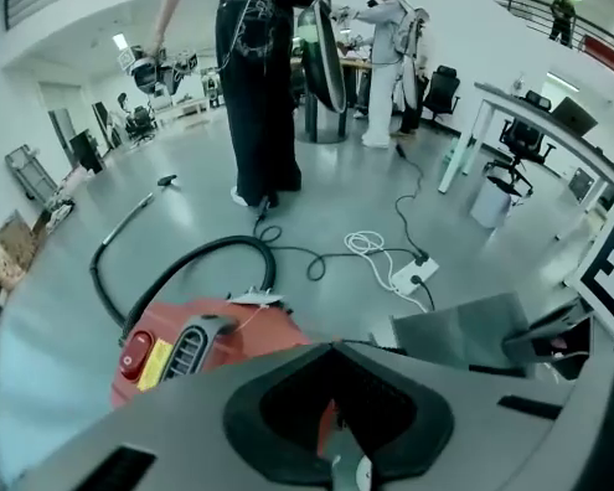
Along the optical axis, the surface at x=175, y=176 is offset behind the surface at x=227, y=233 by 0.36 m.
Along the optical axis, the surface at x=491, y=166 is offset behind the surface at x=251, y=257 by 0.78 m.
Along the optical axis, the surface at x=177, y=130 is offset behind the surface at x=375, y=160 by 1.19 m.
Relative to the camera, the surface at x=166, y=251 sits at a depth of 0.82 m.
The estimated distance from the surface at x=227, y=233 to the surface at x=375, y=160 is 1.28 m.
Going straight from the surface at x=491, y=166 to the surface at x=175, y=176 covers 3.25 m.
